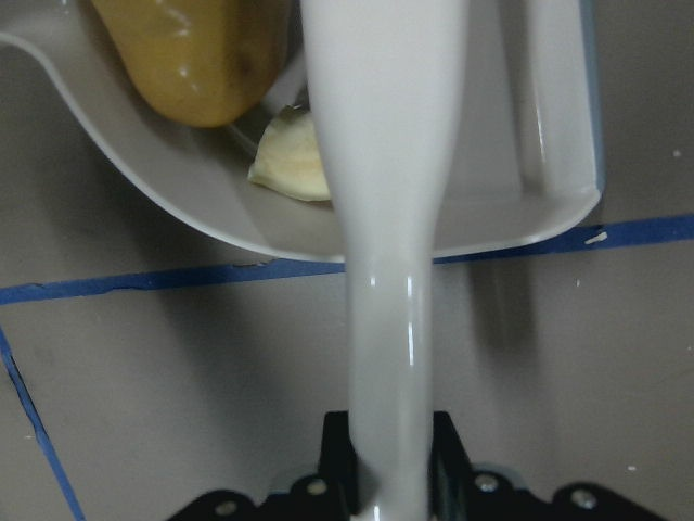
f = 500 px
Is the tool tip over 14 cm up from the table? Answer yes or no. No.
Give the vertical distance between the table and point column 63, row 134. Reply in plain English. Measured up from the table, point column 63, row 134 is at 0.0 cm.
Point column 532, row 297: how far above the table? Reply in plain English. Relative to the table, the height of point column 532, row 297 is 0.0 cm.
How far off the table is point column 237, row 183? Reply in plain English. Measured up from the table, point column 237, row 183 is at 1.9 cm.
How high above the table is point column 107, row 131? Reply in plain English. Relative to the table, the height of point column 107, row 131 is 5.3 cm.
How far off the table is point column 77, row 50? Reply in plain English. Measured up from the table, point column 77, row 50 is at 4.1 cm.
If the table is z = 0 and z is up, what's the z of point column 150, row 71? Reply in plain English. Point column 150, row 71 is 5.1 cm above the table.
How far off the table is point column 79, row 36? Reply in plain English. Relative to the table, the height of point column 79, row 36 is 3.8 cm.
